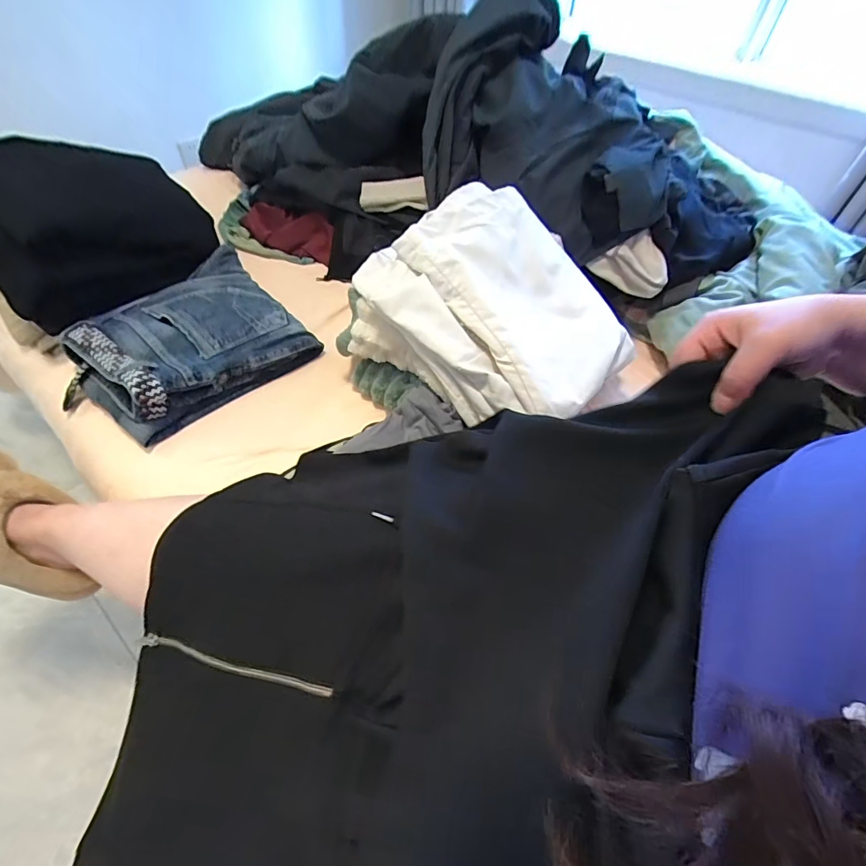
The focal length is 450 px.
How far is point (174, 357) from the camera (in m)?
0.669
